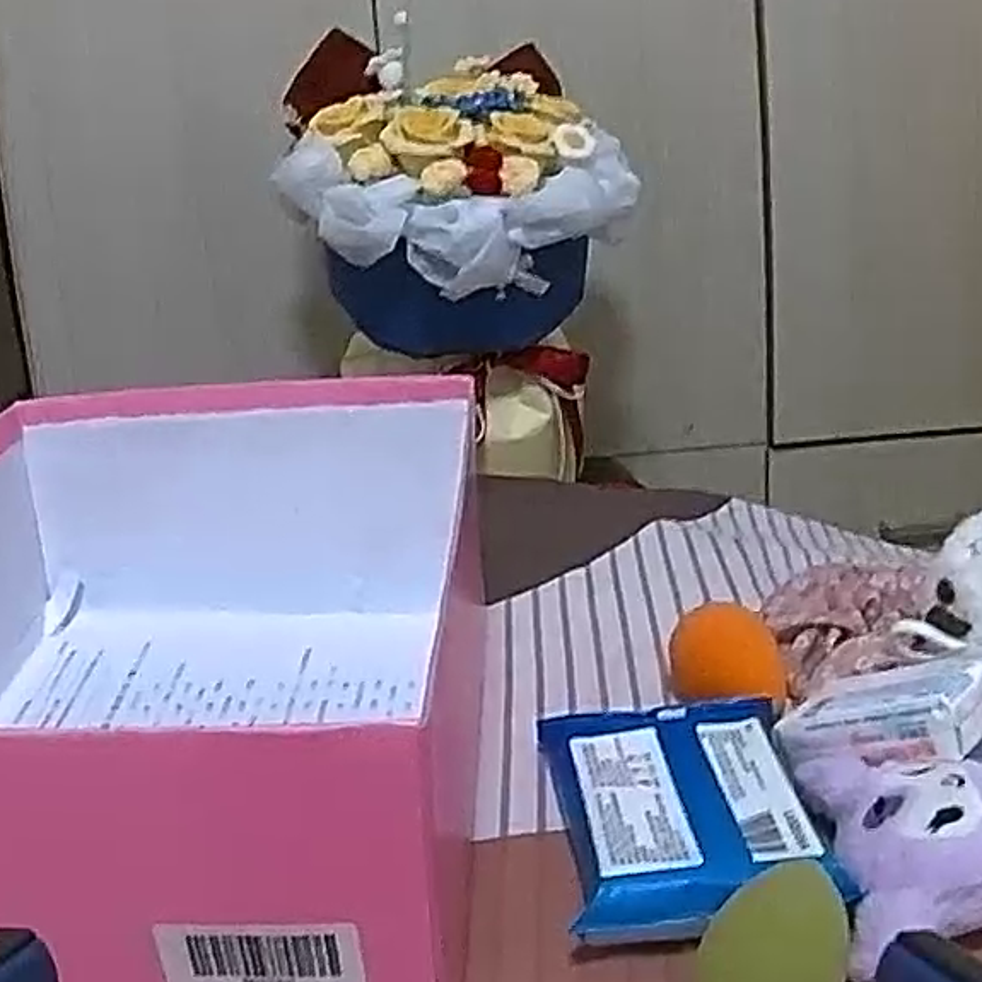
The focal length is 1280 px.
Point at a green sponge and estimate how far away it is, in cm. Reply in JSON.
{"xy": [765, 981], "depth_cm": 30.5}
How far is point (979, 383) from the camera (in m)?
1.209
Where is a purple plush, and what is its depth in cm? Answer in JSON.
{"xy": [946, 851], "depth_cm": 33.3}
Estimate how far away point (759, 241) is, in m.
1.131
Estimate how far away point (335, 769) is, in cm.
26.7
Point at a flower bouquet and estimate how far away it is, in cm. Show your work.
Position in the image: (461, 195)
Edge pixels: (278, 187), (627, 212)
Size in the image = √((627 - 278)² + (212 - 187)²) = 350 px
Actual size ≈ 25.0 cm
Depth = focal length × actual size / size in the image = 1280 × 25.0 / 350 = 91.4 cm
